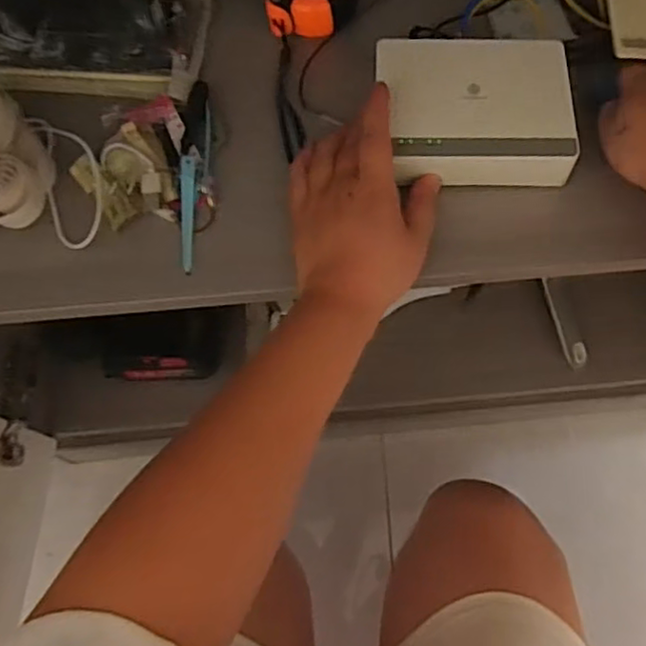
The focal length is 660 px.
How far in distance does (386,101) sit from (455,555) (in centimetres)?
40.8

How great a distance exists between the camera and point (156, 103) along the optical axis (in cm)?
51.0

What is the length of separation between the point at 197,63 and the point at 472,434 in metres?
0.583

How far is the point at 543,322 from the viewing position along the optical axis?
0.799 metres

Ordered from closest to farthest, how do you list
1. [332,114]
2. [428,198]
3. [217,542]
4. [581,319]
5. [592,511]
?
[217,542] < [428,198] < [332,114] < [581,319] < [592,511]

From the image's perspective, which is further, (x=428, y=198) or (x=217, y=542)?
(x=428, y=198)

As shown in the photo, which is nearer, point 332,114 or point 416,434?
point 332,114

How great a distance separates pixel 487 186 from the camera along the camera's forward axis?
467mm

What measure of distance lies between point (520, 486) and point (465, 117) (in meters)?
0.580

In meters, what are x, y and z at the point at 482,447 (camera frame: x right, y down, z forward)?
(0.214, 0.163, 0.872)

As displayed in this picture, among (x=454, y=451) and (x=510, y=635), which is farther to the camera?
(x=454, y=451)

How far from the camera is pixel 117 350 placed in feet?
2.555

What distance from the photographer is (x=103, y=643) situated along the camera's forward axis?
0.290 metres

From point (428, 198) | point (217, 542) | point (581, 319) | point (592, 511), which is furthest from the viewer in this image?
point (592, 511)

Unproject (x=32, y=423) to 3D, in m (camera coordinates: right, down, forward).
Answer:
(-0.307, 0.105, 0.764)

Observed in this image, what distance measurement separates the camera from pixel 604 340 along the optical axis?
2.527 feet

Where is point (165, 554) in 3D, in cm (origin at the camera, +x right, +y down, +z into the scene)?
(-6.9, 10.3, 31.9)

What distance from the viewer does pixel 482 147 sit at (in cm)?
43.8

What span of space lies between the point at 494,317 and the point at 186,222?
46.6 cm

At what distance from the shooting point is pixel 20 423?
746 millimetres

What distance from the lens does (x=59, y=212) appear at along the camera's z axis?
498 millimetres

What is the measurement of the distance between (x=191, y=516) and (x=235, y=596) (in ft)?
0.164

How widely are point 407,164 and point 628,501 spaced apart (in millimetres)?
594
